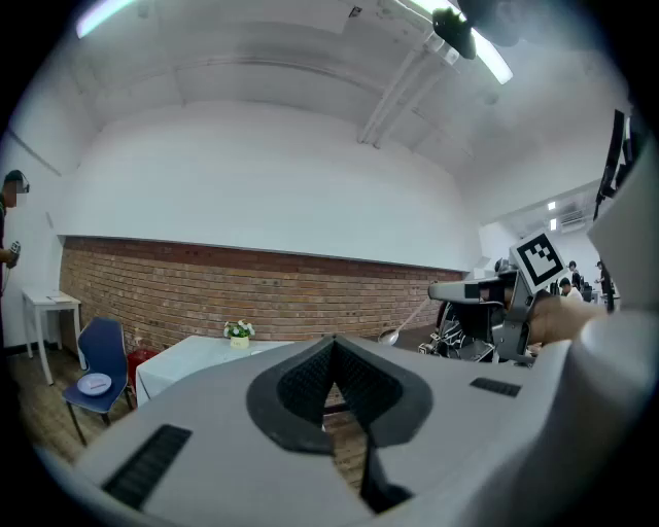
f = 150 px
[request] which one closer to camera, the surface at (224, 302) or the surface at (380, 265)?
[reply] the surface at (224, 302)
